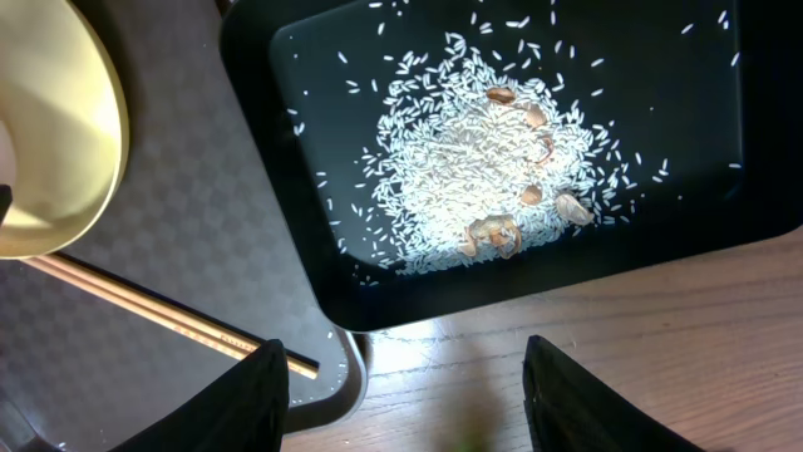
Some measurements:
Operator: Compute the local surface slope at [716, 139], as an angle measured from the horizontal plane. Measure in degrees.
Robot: 2°
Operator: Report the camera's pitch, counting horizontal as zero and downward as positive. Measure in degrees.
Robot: 70°
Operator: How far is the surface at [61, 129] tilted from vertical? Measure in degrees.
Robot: 86°
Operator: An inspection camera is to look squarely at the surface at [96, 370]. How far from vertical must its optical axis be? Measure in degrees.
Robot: 1°
